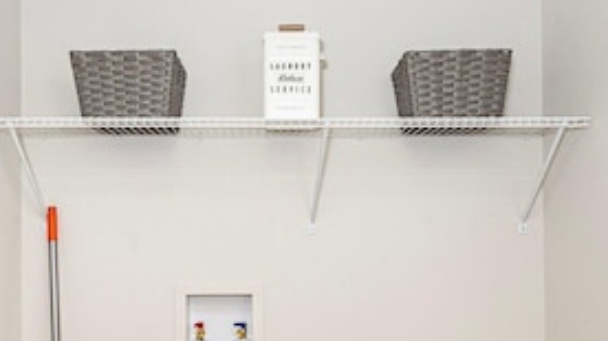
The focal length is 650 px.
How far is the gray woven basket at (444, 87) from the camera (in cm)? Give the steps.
Opposite edges: (391, 81), (509, 81)
True span ≈ 32.0 cm
Span in the image = 509 - 391 = 118 px
Depth = focal length * true span / span in the image = 650 * 32.0 / 118 = 176.3 cm
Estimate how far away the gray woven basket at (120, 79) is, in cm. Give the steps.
Opposite edges: (73, 82), (187, 80)
True span ≈ 30.5 cm
Span in the image = sqrt((187 - 73)^2 + (82 - 80)^2) = 114 px
Depth = focal length * true span / span in the image = 650 * 30.5 / 114 = 173.9 cm
